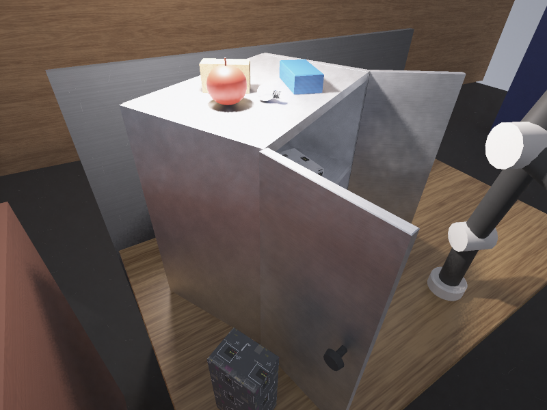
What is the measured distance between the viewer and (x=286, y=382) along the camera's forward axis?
603 millimetres

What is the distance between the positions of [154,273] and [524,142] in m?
0.763

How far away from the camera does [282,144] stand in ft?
1.410

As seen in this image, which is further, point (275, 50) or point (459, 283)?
point (275, 50)

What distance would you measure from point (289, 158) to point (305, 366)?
0.447 meters

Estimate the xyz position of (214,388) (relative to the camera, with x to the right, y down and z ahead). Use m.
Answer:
(-0.094, 0.293, 0.519)

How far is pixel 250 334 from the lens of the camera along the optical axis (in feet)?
2.176

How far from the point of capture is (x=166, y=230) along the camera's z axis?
2.036 ft

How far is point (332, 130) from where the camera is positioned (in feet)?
2.533

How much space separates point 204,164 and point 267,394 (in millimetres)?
357

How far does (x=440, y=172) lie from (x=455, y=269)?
1.974ft

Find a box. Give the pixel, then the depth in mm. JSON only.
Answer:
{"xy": [243, 374], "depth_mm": 449}

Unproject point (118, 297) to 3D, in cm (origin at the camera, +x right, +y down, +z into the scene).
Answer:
(-75.1, 44.9, 157.6)

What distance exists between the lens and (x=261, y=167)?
397 mm

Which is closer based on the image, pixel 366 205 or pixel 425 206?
pixel 366 205

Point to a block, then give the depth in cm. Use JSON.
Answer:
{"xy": [301, 76], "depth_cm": 52.8}

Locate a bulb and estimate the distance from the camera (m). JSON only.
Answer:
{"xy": [268, 93], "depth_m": 0.501}

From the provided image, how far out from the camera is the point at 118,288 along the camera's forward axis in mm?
1621

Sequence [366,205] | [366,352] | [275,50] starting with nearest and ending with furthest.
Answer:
[366,205] < [366,352] < [275,50]

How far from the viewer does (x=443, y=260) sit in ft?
2.810
